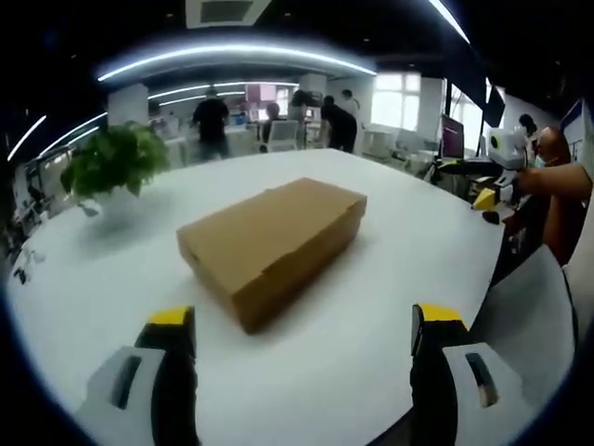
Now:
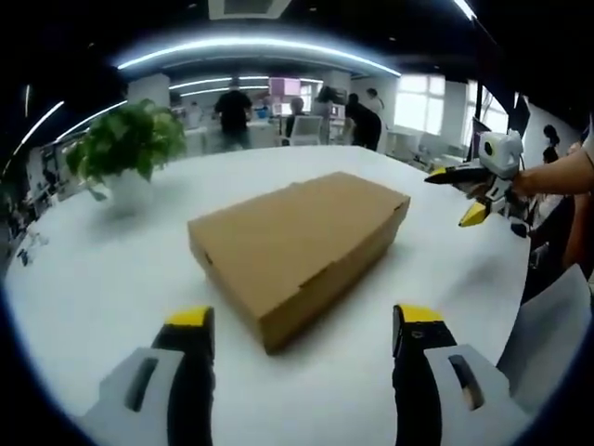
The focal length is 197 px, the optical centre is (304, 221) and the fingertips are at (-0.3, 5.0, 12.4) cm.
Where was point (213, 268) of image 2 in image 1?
[198, 265]
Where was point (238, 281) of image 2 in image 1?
[216, 271]
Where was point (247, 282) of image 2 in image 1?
[223, 271]
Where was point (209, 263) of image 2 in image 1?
[195, 260]
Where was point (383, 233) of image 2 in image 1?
[338, 229]
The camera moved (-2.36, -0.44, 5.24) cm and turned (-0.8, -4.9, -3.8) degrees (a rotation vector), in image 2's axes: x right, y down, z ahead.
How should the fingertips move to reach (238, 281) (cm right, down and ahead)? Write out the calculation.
Same point in image 1: (216, 271)
Lens distortion: small
Corrected for the turn = (216, 271) rotated by (0.8, 4.9, 3.8) degrees = (233, 261)
Parallax in y = 261 - 281 = -20 px
Pixels from centre = 261 - 221 = 40 px
Depth = (focal length * move down - pixels from centre * move ahead) / parallax = (197 * (-0.44) - 40 * 5.24) / (-20) = (-86.68 - 209.6) / (-20) = -296.28 / (-20) = 14.8 cm
Right of the camera ~ -5.4 cm
Down from the camera ~ 4.8 cm
Offset = (right, down, depth) - fingertips = (-5.4, 4.8, 14.8) - (-0.3, 5.0, 12.4) = (-5.1, -0.2, 2.4) cm
Between the fingers? no
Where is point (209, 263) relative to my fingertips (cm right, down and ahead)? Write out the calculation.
Same point in image 1: (195, 260)
Lens distortion: large, but it mostly cancels out here
Corrected for the turn = (195, 260) rotated by (0.8, 4.9, 3.8) degrees = (214, 249)
Parallax in y = 249 - 263 = -14 px
Pixels from centre = 249 - 221 = 28 px
Depth = (focal length * move down - pixels from centre * move ahead) / parallax = (197 * (-0.44) - 28 * 5.24) / (-14) = (-86.68 - 146.72) / (-14) = -233.4 / (-14) = 16.7 cm
Right of the camera ~ -8.9 cm
Down from the camera ~ 3.9 cm
Offset = (right, down, depth) - fingertips = (-8.9, 3.9, 16.7) - (-0.3, 5.0, 12.4) = (-8.6, -1.1, 4.3) cm
Between the fingers? no
